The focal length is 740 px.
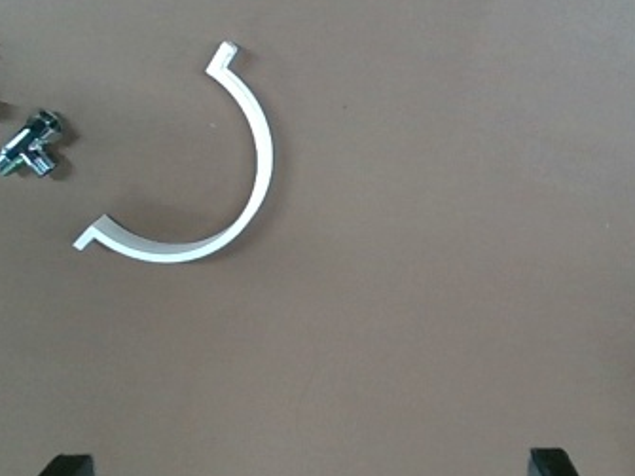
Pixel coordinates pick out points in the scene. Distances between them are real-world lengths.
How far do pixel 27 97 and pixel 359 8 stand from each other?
259mm

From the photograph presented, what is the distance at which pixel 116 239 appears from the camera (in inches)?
22.43

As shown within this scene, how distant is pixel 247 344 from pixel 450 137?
229 mm

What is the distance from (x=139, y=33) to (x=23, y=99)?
0.104 meters

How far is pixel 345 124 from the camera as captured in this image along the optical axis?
543mm

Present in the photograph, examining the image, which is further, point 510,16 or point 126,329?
point 126,329

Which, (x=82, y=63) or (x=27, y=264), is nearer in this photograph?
(x=82, y=63)

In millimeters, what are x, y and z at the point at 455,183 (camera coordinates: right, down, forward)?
(104, -42, 547)

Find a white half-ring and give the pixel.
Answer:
[251,215]

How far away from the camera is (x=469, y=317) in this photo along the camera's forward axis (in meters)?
0.574

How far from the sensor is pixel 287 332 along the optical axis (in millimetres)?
592

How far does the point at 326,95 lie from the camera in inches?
21.21

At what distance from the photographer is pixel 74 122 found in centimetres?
56.2

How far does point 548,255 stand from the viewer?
1.819 feet

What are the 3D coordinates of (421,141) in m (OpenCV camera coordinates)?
(0.078, -0.072, 0.541)

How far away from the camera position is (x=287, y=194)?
56.1 centimetres

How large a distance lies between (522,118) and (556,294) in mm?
140

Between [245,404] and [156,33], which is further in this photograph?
[245,404]
